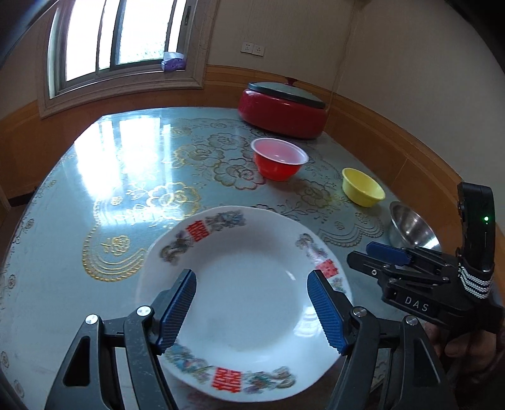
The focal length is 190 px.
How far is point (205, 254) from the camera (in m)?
0.200
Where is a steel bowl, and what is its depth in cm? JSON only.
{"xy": [409, 231], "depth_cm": 32.6}
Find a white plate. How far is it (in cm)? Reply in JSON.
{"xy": [251, 341], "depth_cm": 15.8}
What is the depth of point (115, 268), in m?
0.191
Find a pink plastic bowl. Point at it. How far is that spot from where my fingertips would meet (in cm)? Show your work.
Where the fingertips would meet: pixel (251, 270), depth: about 13.1 cm
Pink plastic bowl: pixel (277, 153), depth: about 41.2 cm
Ahead = object depth - fingertip depth = 41.2 - 13.1 = 28.1 cm
Right of the fingertips: about 5.9 cm
Down from the fingertips: about -18.5 cm
Distance = sqrt(ahead^2 + right^2 + down^2) = sqrt(28.1^2 + 5.9^2 + (-18.5)^2) = 34.2 cm
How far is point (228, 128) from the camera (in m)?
0.561
